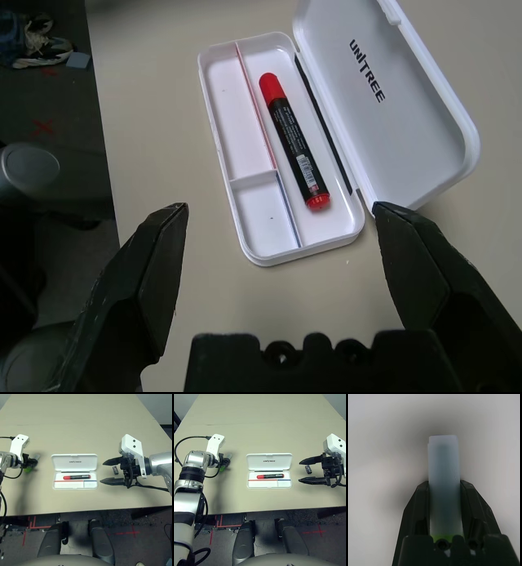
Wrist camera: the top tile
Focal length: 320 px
- Quick one: is the red marker at (294, 139) under 7 millimetres wide? Write 1 for yes and 0 for no.
= 0
